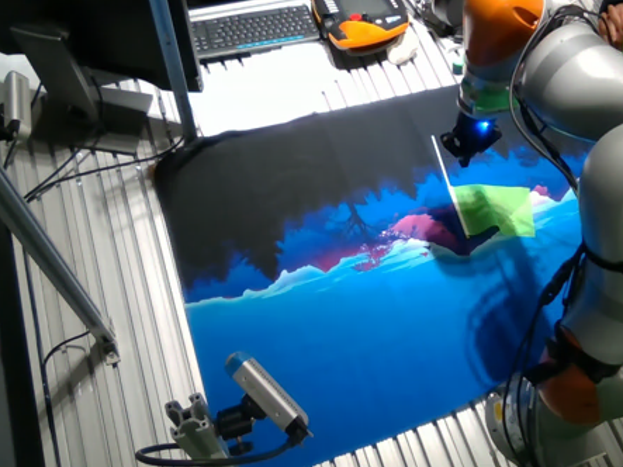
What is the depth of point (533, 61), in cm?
91.1
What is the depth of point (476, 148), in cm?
129.2
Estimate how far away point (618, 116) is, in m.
0.854
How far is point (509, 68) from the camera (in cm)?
107.2
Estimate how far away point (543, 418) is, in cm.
100.3
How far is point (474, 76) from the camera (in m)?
1.110
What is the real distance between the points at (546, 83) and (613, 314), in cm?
33.3
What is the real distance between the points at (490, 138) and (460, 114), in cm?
10.8
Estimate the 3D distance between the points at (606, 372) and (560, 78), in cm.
42.3
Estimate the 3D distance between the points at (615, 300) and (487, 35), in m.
0.453
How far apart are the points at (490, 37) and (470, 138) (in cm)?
27.5
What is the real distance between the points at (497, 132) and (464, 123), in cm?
10.1
